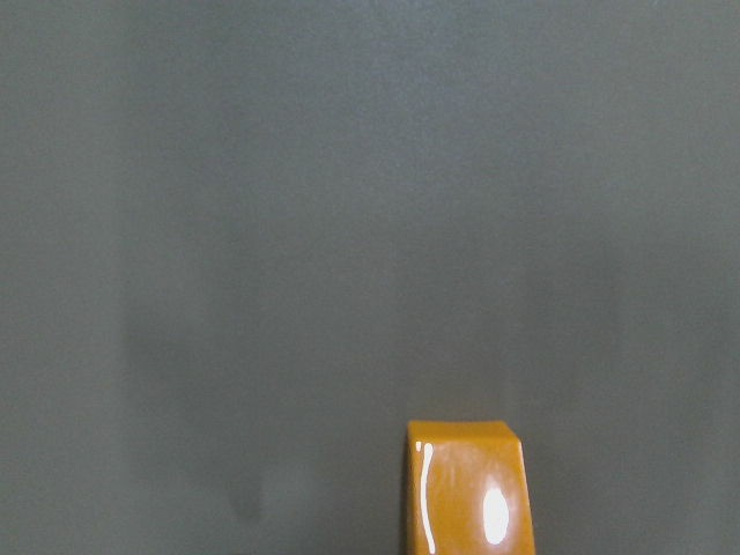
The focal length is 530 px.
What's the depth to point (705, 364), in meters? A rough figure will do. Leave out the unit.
0.17
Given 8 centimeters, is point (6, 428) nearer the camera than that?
Nope
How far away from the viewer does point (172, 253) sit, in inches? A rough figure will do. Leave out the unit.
7
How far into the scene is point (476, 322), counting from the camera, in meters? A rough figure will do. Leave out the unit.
0.17
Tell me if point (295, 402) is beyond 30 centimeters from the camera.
Nope
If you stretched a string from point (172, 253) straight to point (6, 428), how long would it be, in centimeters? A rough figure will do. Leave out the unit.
8
